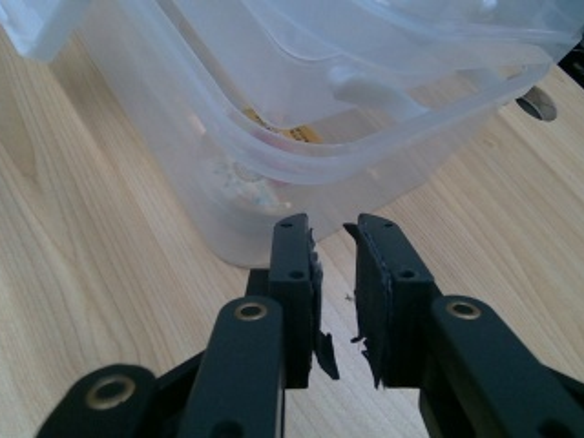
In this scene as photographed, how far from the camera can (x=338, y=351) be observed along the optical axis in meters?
0.200

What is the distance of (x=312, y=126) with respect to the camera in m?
0.268

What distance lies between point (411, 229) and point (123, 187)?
0.172m

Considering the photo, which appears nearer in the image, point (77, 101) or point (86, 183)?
point (86, 183)

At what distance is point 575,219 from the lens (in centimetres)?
29.7

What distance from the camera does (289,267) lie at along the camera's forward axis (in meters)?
0.082

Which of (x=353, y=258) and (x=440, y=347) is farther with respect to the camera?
(x=353, y=258)

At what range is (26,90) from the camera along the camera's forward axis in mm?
226

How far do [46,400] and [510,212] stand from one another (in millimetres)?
294

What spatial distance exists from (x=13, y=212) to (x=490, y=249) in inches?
10.84

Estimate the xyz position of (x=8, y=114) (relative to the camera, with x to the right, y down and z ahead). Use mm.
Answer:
(-154, -57, 216)

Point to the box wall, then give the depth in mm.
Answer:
[225, 183], 200 mm

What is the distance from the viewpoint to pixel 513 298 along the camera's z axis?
0.245 m

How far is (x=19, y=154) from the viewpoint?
0.206 metres

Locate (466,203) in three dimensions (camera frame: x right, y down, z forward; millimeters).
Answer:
(122, -11, 275)

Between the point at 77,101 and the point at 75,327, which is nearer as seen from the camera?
the point at 75,327

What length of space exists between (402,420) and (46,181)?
0.705ft

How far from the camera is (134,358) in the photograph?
0.572ft
